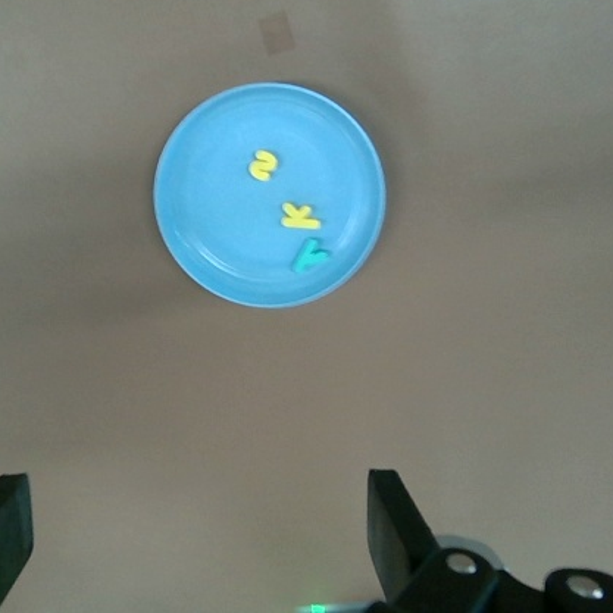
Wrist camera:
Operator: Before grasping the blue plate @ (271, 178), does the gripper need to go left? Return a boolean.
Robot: false
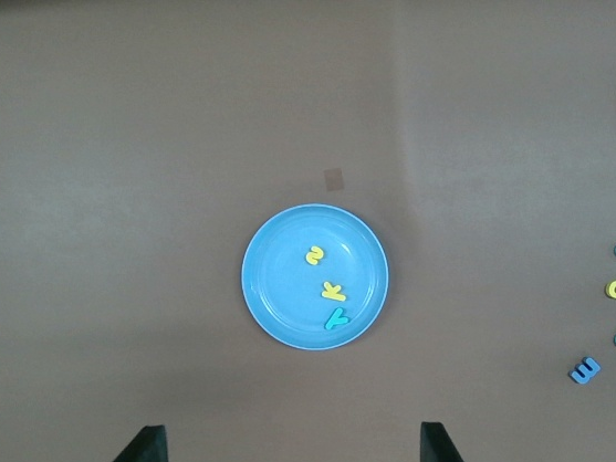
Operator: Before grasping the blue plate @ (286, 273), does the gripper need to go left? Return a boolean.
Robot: true
